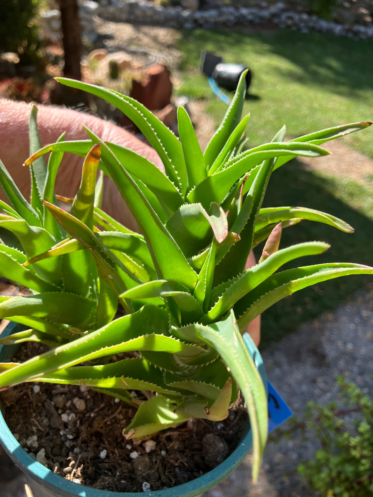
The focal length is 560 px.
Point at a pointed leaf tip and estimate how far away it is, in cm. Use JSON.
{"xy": [272, 242], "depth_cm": 25.5}
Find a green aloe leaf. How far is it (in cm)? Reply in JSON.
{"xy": [243, 376], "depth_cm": 20.4}
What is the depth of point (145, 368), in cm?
27.8
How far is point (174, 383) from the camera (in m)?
0.270
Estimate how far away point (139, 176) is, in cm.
26.2
